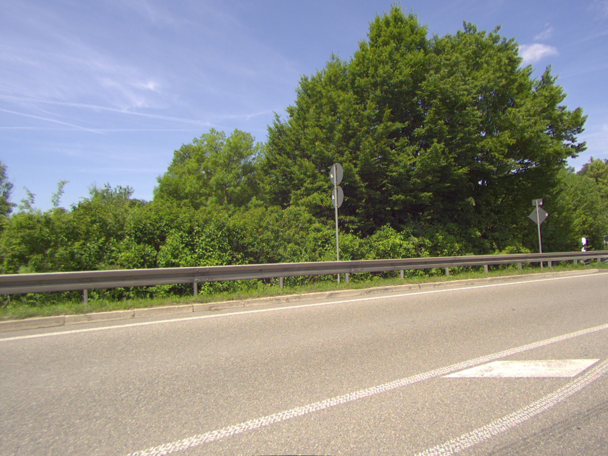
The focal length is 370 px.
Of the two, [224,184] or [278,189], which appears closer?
[278,189]

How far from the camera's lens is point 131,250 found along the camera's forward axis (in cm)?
921

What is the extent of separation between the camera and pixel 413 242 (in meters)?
14.5

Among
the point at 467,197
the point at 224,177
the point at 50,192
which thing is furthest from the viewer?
the point at 224,177

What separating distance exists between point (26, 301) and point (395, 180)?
12.8 meters

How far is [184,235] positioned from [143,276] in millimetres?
3368

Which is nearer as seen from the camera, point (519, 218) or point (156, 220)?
point (156, 220)

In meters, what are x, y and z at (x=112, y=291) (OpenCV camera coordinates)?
(-4.54, 1.45, 8.76)

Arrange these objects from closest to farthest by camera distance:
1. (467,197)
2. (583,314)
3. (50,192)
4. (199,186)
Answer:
(583,314), (50,192), (467,197), (199,186)

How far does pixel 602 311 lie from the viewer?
740 cm

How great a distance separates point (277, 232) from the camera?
12110mm

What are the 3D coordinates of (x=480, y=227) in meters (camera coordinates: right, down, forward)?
(7.88, -0.05, 16.91)

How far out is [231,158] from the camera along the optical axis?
27149 mm

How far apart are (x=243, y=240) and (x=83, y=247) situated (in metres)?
4.46

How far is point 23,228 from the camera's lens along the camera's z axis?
735 cm

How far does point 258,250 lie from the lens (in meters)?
12.5

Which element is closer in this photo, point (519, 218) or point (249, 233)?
point (249, 233)

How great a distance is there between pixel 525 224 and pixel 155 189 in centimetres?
2172

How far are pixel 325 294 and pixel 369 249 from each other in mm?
5356

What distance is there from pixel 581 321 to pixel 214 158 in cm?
2291

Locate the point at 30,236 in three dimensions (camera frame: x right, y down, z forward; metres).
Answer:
(-5.52, 0.15, 7.43)

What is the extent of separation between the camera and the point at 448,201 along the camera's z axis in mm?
16111

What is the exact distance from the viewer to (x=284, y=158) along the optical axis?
1473cm
